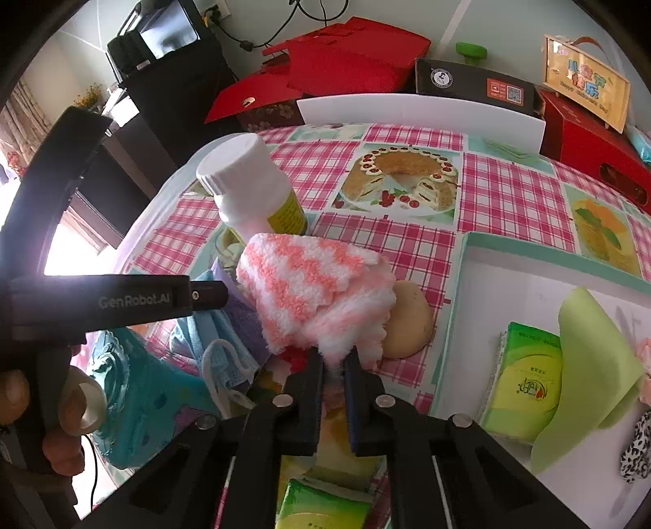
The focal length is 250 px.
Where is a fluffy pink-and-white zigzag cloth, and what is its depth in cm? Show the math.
Pixel: (326, 294)
Opposite edges: (300, 347), (327, 239)
Span in pixels = √((327 − 300)² + (347 − 239)²) = 111 px
Actual span ≈ 5.7 cm
Depth = focal length × actual span ÷ span in pixels = 250 × 5.7 ÷ 111 = 12.8 cm
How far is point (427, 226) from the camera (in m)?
0.19
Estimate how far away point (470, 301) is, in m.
0.15
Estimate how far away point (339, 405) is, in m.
0.13
